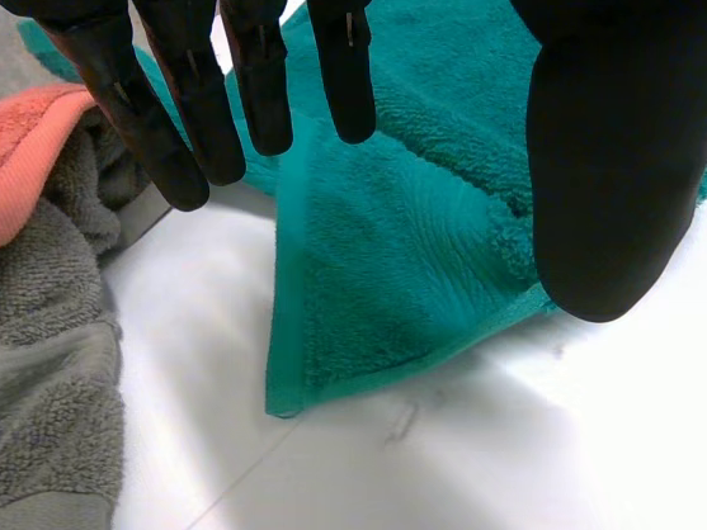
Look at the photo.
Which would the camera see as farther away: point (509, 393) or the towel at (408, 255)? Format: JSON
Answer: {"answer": "towel at (408, 255)"}
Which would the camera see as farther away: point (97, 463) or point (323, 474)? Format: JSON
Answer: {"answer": "point (97, 463)"}
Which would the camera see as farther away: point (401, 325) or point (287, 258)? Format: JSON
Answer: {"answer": "point (287, 258)"}
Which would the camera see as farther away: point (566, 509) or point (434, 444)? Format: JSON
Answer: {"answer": "point (434, 444)"}
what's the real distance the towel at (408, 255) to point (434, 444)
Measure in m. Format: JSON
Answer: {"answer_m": 0.079}
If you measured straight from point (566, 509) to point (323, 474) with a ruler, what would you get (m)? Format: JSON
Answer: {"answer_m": 0.072}
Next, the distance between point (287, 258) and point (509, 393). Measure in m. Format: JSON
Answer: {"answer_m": 0.114}
